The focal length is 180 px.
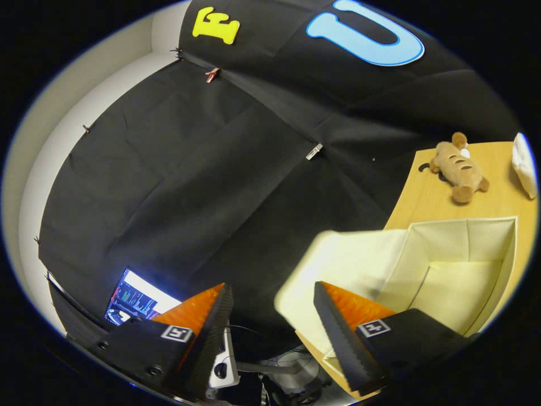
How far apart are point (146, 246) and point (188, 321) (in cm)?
74.0

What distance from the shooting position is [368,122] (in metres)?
0.627

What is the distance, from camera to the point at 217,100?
75.2 cm

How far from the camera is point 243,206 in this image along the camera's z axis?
746mm

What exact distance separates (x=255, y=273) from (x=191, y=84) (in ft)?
3.724

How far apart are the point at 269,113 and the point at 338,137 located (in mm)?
356

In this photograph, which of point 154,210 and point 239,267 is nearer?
point 154,210

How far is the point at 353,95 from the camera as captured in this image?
0.538m

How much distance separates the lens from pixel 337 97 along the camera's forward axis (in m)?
0.594

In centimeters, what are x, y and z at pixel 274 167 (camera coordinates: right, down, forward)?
(1.6, -17.7, 79.6)

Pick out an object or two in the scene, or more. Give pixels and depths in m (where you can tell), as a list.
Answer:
- lit screen (138,299): 0.569 m
- wooden table (431,197): 0.363 m
- cream fabric storage box (470,237)
- brown plush toy (459,166)

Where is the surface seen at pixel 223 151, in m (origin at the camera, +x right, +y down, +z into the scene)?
(-0.198, -0.248, 0.738)

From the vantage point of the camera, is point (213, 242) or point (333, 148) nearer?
point (213, 242)

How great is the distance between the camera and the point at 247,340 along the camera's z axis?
725 millimetres

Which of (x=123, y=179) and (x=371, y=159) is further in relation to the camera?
(x=371, y=159)

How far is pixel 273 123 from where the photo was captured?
0.813 metres

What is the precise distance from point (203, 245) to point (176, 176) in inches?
13.40

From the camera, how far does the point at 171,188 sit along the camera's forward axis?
0.667 meters
